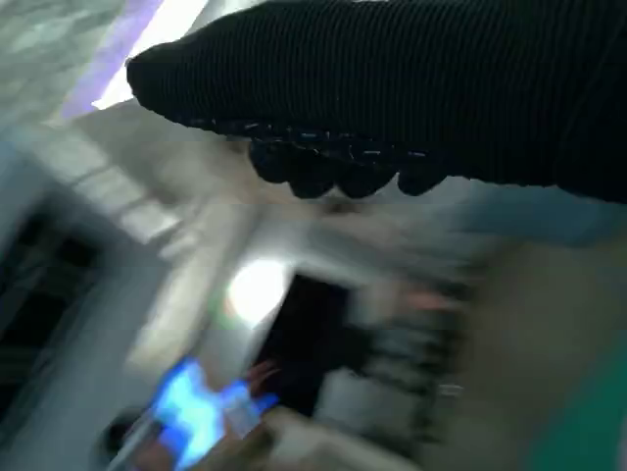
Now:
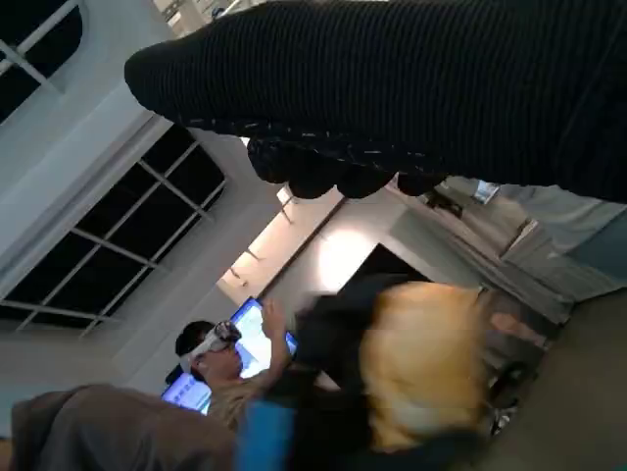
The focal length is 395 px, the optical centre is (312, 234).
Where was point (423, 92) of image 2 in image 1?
on the gripper
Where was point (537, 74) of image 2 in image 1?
on the gripper
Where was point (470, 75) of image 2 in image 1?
on the gripper
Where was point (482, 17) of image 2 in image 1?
on the gripper
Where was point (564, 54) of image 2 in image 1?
on the gripper
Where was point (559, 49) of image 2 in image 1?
on the gripper
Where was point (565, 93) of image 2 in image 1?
on the gripper
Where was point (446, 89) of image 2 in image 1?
on the gripper
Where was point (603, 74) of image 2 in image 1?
on the gripper
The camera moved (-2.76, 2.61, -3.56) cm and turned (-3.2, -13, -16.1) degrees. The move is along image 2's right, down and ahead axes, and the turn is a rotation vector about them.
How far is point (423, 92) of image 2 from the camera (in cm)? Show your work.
Same point in image 1: it moves with the camera, so can't triangulate
Depth by eye ≈ 6.0 cm
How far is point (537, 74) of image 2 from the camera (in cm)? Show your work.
Same point in image 1: it moves with the camera, so can't triangulate
Depth by eye ≈ 5.4 cm
